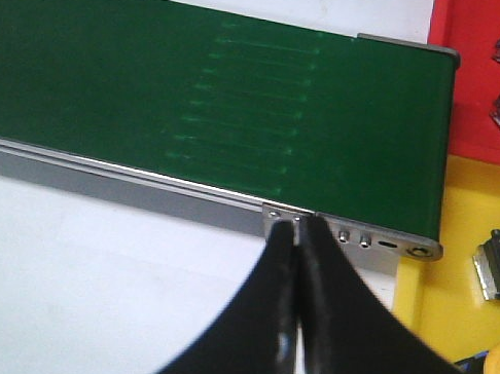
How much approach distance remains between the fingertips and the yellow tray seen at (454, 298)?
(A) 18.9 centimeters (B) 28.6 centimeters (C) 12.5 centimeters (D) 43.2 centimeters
(A) 18.9 centimeters
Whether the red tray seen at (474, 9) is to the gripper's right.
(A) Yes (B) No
(A) Yes
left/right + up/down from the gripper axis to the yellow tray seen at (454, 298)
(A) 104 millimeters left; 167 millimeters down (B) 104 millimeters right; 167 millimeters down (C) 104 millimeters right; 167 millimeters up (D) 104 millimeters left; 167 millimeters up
(B) 104 millimeters right; 167 millimeters down
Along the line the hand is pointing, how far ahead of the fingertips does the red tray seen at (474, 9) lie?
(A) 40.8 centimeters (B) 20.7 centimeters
(A) 40.8 centimeters
